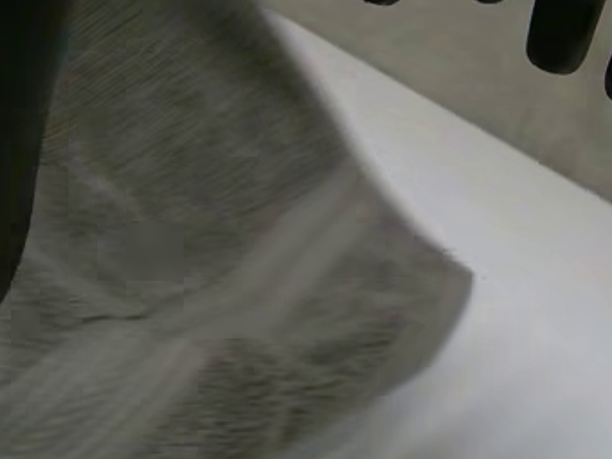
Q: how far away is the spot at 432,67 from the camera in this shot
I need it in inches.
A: 27.7 in
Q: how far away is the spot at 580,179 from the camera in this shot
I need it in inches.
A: 24.6 in
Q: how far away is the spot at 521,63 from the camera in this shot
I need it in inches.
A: 25.3 in
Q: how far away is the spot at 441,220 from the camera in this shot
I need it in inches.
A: 20.1 in
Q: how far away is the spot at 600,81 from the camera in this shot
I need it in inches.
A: 23.5 in
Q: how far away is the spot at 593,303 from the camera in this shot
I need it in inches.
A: 18.5 in
